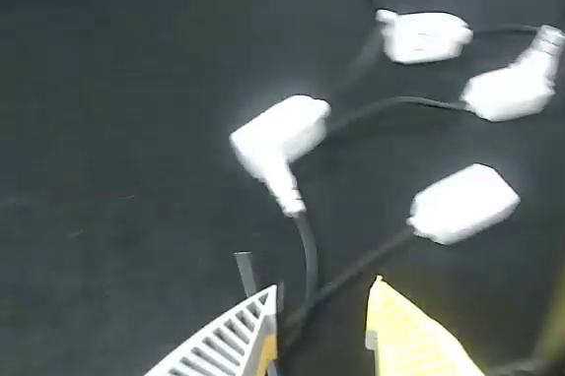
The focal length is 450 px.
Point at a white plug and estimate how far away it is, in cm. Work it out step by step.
Position in the image: (511, 92)
Edge pixels: (512, 64), (544, 107)
Apparent size = √((544 - 512)² + (107 - 64)²) = 54 px
True size ≈ 3.9 cm
Distance = focal length × true size / apparent size = 450 × 3.9 / 54 = 32.5 cm
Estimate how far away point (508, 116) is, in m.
0.323
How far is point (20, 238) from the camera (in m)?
0.239
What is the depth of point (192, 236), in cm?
24.9
